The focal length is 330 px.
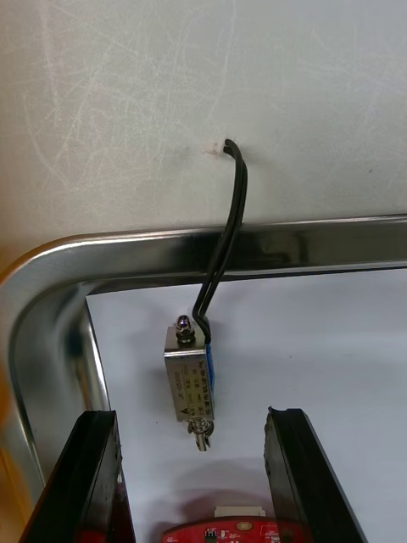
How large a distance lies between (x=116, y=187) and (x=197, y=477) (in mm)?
122

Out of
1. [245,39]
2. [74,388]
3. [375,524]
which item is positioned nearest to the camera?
[245,39]

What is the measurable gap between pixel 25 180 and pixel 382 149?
4.49 inches

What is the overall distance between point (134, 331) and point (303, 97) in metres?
0.094

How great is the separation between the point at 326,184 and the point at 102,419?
0.100 m

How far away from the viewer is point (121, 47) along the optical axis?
0.314 feet

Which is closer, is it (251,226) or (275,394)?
(251,226)

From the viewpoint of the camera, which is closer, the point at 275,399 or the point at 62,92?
the point at 62,92

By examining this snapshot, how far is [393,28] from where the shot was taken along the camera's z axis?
0.310ft

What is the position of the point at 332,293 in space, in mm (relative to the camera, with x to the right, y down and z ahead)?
(48, 11, 116)

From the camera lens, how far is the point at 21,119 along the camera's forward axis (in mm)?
101

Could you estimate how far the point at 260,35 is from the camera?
0.095m

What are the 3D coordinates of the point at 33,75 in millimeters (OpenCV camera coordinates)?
(-48, -56, 98)

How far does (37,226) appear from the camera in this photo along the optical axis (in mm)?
111

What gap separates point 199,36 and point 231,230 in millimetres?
60

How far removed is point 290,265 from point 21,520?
0.119 metres

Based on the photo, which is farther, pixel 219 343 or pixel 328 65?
pixel 219 343

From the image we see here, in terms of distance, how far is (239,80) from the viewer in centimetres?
9.8

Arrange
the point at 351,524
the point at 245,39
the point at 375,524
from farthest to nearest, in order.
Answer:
the point at 375,524, the point at 245,39, the point at 351,524

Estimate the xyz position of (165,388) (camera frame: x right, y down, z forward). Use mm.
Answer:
(-11, 47, 126)

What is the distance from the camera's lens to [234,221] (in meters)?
0.080

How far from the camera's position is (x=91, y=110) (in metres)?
0.101

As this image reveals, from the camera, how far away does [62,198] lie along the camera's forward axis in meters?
0.108
